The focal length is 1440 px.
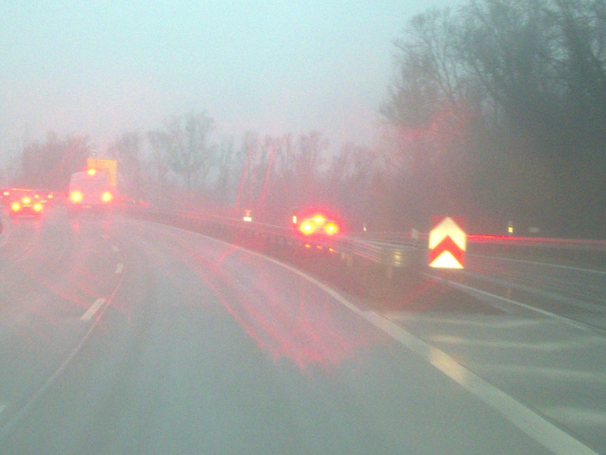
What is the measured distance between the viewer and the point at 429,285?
2118cm

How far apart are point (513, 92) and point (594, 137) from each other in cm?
132

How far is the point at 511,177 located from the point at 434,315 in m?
2.29

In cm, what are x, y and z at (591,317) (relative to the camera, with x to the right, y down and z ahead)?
(416, 130, 2094)

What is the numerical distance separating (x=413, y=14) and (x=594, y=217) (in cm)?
393

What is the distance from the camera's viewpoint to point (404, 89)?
21137 mm

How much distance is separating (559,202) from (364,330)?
11.1ft

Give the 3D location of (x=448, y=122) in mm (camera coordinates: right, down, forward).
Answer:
(2130, -1522, 21108)

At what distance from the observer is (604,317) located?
20.9 metres

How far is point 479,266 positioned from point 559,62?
3.15 meters

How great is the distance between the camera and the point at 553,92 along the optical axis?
20981 mm

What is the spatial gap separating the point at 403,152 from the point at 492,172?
133 centimetres

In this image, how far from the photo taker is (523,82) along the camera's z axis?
69.0 feet

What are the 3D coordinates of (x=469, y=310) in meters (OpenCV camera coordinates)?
(2.43, 1.21, 21.13)

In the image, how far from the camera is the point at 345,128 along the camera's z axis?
21148 millimetres

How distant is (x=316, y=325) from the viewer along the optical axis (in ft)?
69.5

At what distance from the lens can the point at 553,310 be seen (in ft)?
68.8

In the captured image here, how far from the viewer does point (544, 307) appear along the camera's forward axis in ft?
68.8
